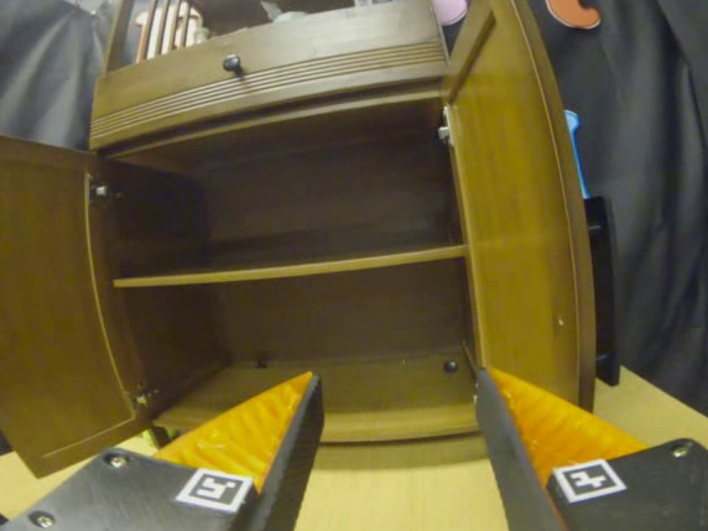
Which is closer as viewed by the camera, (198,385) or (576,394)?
(576,394)

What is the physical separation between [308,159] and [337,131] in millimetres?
212

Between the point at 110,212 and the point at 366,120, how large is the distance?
41.3 cm

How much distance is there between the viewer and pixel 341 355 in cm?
81.5

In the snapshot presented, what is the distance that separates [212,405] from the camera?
0.62 metres

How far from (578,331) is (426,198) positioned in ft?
1.89

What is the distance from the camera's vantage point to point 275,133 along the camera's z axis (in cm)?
50.0

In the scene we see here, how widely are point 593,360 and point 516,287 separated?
108mm

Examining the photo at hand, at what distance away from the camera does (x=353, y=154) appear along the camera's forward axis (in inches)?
28.65

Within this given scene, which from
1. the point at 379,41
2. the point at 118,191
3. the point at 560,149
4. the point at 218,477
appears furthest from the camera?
the point at 118,191

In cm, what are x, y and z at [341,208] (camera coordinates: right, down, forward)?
(-2.5, -12.2, 74.6)

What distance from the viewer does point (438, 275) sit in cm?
76.3

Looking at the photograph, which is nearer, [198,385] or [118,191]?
[118,191]

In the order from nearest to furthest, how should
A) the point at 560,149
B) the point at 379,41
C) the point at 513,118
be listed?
the point at 560,149 < the point at 513,118 < the point at 379,41

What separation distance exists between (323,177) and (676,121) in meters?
0.81

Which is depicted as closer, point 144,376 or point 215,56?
point 215,56

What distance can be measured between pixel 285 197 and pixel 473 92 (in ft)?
1.74

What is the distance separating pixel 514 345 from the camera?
0.29m

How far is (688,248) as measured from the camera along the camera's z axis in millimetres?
656

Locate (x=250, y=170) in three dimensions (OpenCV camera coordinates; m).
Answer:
(-0.213, -0.213, 0.766)

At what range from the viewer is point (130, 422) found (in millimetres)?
494

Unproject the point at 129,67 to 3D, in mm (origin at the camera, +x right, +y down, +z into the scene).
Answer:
(-343, -310, 446)

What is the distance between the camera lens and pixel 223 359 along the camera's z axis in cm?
82.0
